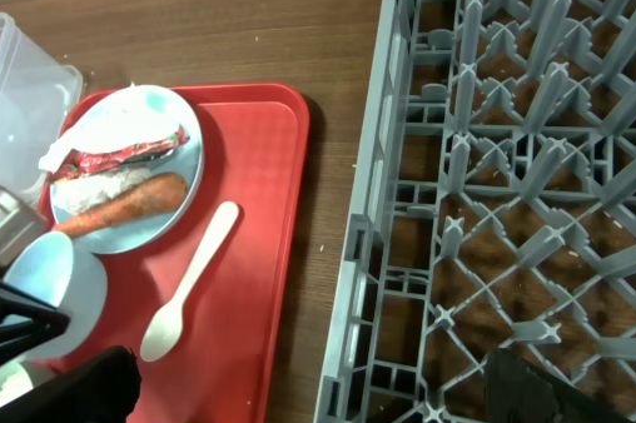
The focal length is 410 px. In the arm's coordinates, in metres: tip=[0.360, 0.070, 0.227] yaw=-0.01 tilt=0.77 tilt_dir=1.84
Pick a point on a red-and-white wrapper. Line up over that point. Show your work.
Red-and-white wrapper: pixel (118, 157)
Spot straight below the gripper: (387, 351)
Gap right in the picture ≈ -0.247 m
Gap up in the picture ≈ 0.179 m
Picture right, in the arm's axes = (cos(yaw), sin(yaw)) = (cos(-0.01), sin(-0.01)) = (1.000, -0.010)
Picture up, in the arm's axes = (-sin(yaw), cos(yaw)) = (0.010, 1.000)
Move = gap right · picture right + gap up · picture up = -0.247 · (1.000, -0.010) + 0.179 · (0.010, 1.000) = (-0.245, 0.181) m
Target = tip + move = (0.360, 0.070) + (-0.245, 0.181) = (0.115, 0.251) m
Distance to move = √((-0.245)² + 0.181²) = 0.305 m
Lined up already (within 0.02 m)? 0.305 ≥ 0.02, so no
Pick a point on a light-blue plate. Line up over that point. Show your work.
Light-blue plate: pixel (189, 159)
Spot straight below the gripper: (387, 351)
Gap right in the picture ≈ -0.181 m
Gap up in the picture ≈ 0.177 m
Picture right, in the arm's axes = (cos(yaw), sin(yaw)) = (cos(-0.01), sin(-0.01)) = (1.000, -0.010)
Picture up, in the arm's axes = (-sin(yaw), cos(yaw)) = (0.010, 1.000)
Move = gap right · picture right + gap up · picture up = -0.181 · (1.000, -0.010) + 0.177 · (0.010, 1.000) = (-0.179, 0.179) m
Target = tip + move = (0.360, 0.070) + (-0.179, 0.179) = (0.181, 0.249) m
Distance to move = √((-0.179)² + 0.179²) = 0.253 m
Lined up already (within 0.02 m)? 0.253 ≥ 0.02, so no
